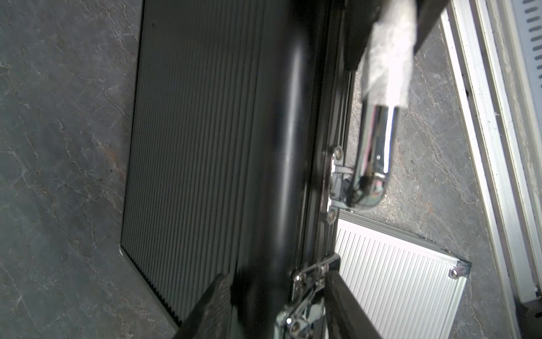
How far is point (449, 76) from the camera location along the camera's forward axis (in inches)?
10.05

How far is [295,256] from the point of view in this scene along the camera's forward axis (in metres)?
0.087

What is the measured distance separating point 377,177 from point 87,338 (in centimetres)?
38.2

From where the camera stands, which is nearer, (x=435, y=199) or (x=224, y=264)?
(x=224, y=264)

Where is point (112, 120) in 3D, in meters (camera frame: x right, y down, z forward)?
(-0.188, -0.054, 0.261)

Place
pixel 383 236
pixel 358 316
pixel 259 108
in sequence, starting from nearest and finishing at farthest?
1. pixel 358 316
2. pixel 259 108
3. pixel 383 236

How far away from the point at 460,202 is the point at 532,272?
134 millimetres

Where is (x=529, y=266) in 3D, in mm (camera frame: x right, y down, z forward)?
(335, 118, 269)

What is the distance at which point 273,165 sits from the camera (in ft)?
0.277

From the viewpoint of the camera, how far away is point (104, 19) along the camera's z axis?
255 mm

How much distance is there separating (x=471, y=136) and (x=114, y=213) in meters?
0.450

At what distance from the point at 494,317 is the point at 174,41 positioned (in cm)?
46.0

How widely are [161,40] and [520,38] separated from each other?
40.8 centimetres

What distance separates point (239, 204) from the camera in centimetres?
9.4

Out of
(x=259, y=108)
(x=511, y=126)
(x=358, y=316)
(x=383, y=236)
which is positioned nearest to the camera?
(x=358, y=316)

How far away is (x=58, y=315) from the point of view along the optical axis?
0.274 meters

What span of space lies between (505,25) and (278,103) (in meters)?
0.362

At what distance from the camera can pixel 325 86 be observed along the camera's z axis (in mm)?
88

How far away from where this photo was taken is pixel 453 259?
0.206m

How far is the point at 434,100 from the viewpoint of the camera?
0.844 ft

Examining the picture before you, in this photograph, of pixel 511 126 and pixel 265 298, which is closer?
pixel 265 298

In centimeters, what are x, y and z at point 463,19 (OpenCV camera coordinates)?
(23.7, -17.4, 25.2)
